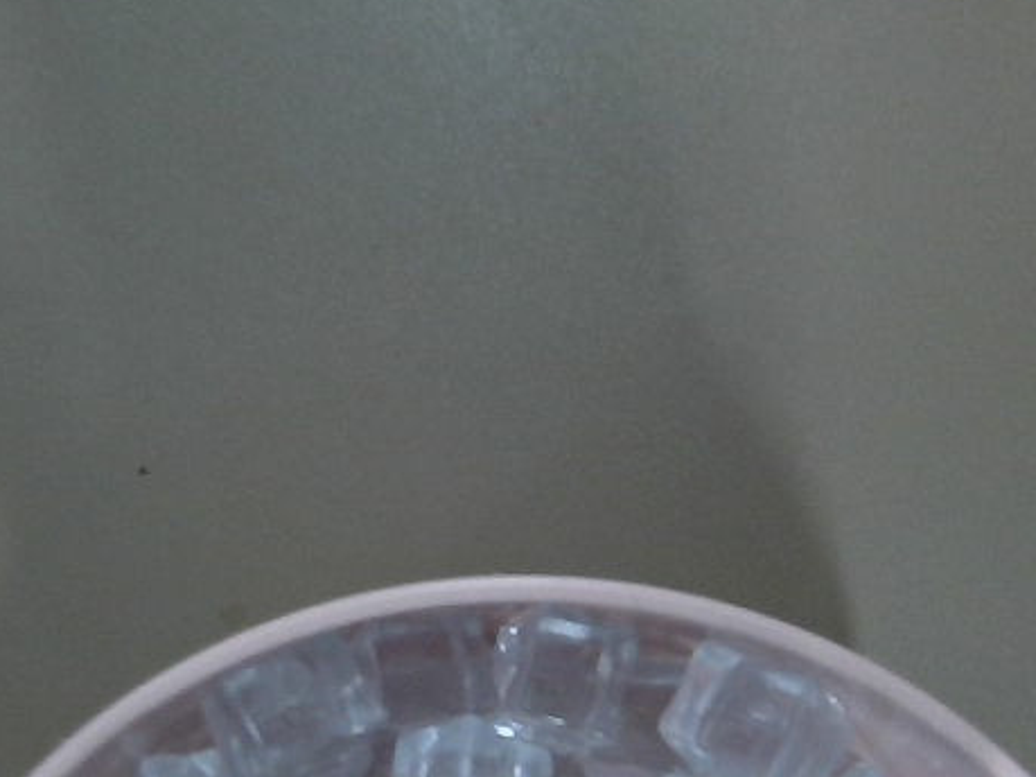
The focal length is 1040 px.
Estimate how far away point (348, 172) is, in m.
0.23
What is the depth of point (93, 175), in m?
0.24
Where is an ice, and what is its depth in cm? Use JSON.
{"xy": [754, 726], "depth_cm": 17.7}
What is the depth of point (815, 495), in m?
0.24
